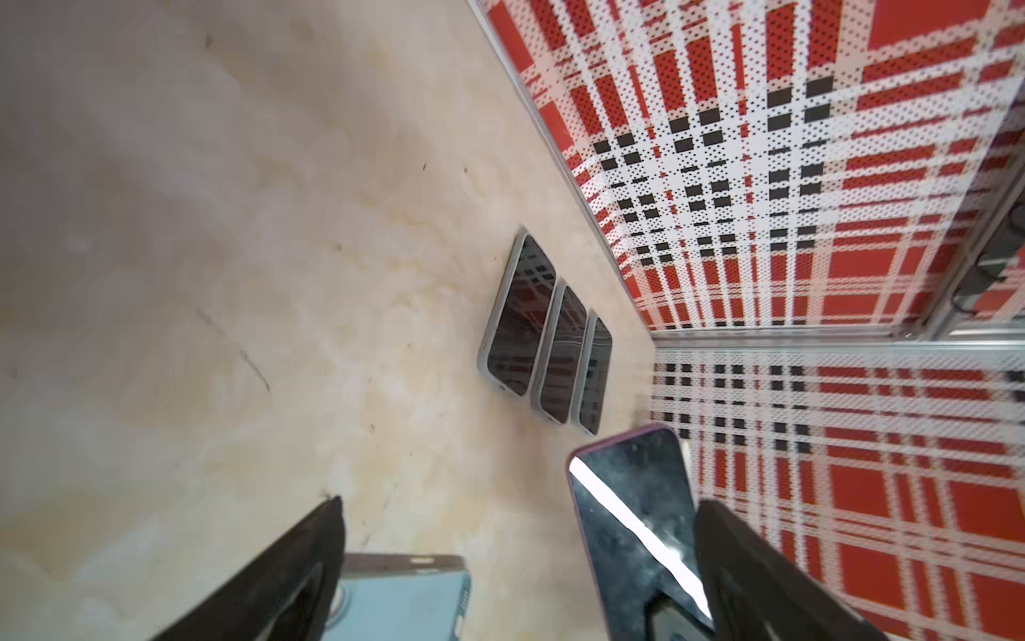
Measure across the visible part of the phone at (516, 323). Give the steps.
Real size ≈ 14.7 cm
Opposite edges: (499, 386), (539, 246)
Size in pixels = √((539 − 499)² + (386 − 246)²) = 146 px
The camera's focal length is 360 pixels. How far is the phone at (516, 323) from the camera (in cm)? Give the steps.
Depth = focal length × real size / size in pixels = 360 × 14.7 / 146 = 36.2 cm
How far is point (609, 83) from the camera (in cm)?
42.8
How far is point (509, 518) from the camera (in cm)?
34.3
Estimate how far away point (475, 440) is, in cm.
30.8
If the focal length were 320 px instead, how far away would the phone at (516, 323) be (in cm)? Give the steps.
Depth = focal length × real size / size in pixels = 320 × 14.7 / 146 = 32.2 cm
